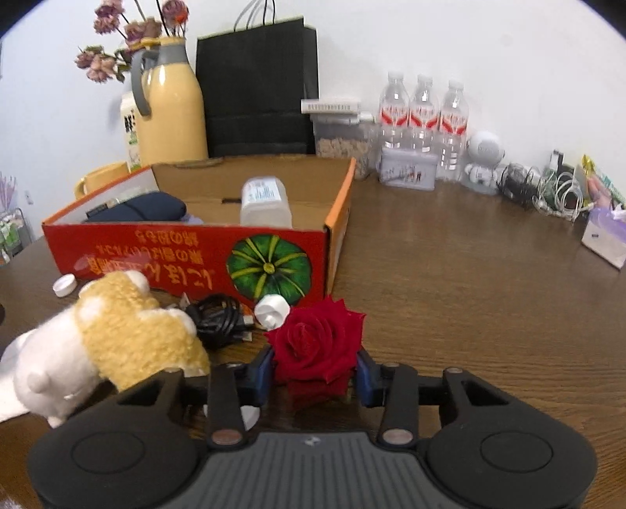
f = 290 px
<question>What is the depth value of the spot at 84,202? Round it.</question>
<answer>0.28 metres</answer>
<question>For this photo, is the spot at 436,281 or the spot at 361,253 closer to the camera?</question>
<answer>the spot at 436,281</answer>
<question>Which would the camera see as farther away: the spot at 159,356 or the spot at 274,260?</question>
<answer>the spot at 274,260</answer>
